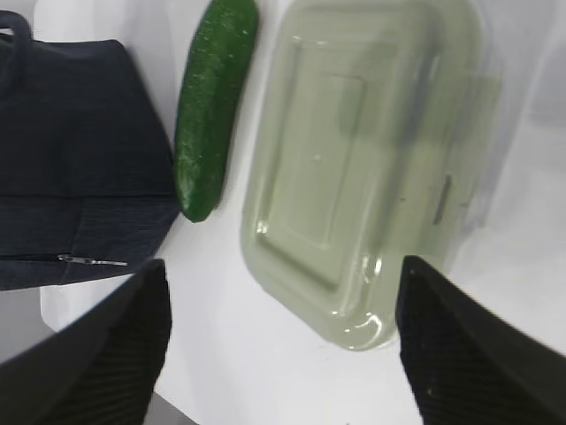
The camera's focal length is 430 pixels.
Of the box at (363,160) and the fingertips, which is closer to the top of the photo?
the box at (363,160)
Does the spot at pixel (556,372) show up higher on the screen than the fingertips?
no
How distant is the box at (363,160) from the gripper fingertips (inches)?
2.6
